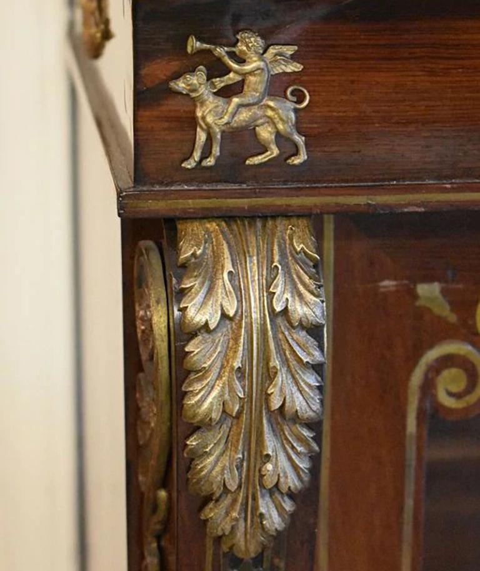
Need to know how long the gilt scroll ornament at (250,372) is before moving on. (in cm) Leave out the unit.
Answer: 13.9
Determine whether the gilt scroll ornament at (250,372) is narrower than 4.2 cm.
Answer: no
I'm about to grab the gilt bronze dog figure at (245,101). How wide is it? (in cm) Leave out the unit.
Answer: 6.1
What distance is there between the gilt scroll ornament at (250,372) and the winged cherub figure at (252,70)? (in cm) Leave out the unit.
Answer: 12.3
